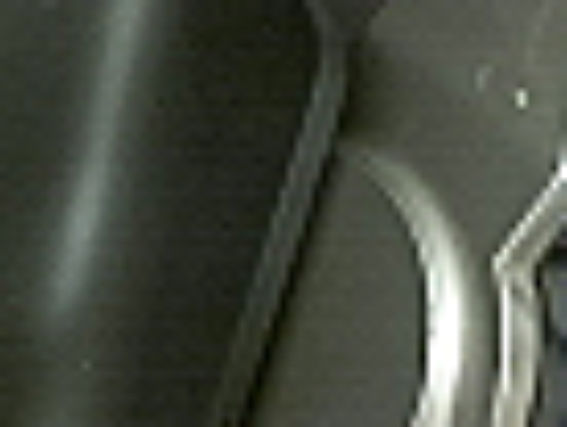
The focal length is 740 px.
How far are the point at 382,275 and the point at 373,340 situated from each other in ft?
0.052

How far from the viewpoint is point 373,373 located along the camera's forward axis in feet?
0.571

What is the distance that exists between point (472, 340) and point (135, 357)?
0.087 metres

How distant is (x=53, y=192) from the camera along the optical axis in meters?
0.186

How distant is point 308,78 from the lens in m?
0.185

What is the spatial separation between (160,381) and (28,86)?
0.079m

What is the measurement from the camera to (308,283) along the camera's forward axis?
190mm

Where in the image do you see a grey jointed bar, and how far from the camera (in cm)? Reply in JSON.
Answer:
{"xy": [480, 102], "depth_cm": 17.7}

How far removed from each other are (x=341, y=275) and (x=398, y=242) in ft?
0.060

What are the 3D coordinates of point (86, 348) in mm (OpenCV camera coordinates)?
(-50, 35, 193)

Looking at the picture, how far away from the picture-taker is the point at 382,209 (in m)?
0.179

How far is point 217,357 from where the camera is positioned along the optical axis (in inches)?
7.36

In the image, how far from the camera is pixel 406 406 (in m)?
0.168

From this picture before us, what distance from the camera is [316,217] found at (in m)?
0.191

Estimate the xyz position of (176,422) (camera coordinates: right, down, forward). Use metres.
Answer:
(-0.027, 0.054, 0.189)
